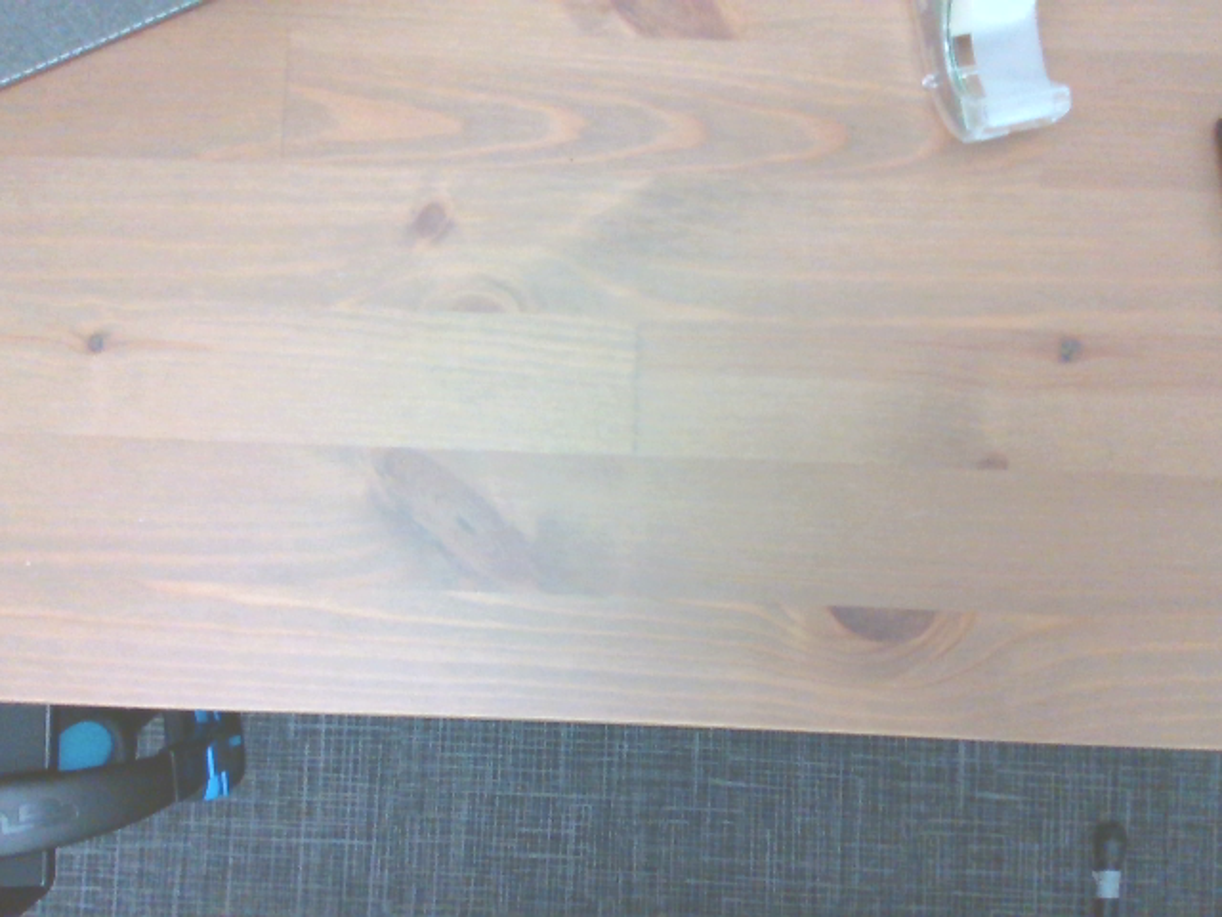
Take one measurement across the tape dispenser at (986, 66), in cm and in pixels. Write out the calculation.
Actual size ≈ 3.8 cm
Endpoints: (927, 74), (1043, 60)
Size in the image = √((1043 − 927)² + (74 − 60)²) = 117 px
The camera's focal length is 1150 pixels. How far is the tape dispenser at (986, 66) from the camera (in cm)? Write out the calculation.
Distance = focal length × actual size ÷ size in the image = 1150 × 3.8 ÷ 117 = 37.4 cm
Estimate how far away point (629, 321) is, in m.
0.379
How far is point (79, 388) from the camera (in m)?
0.380
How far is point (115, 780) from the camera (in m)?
0.485
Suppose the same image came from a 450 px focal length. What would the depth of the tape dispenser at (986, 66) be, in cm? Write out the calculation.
Distance = focal length × actual size ÷ size in the image = 450 × 3.8 ÷ 117 = 14.6 cm
